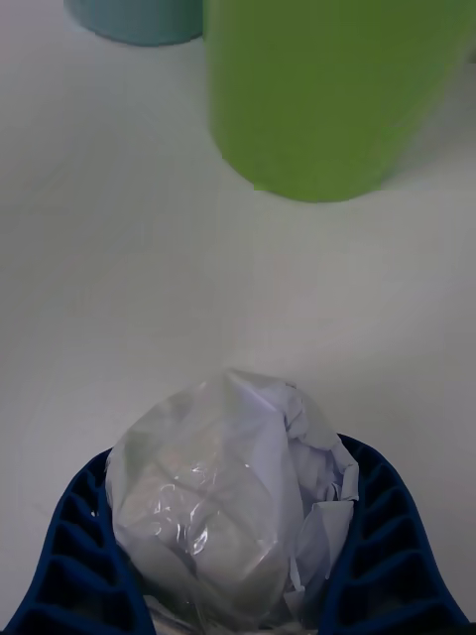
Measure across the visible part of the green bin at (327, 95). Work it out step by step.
True span: about 13.2 cm
Edges: (209, 101), (434, 101)
Span in pixels = 434 - 209 = 225 px
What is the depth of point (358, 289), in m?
0.25
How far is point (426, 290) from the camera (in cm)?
25.1
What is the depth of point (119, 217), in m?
0.26
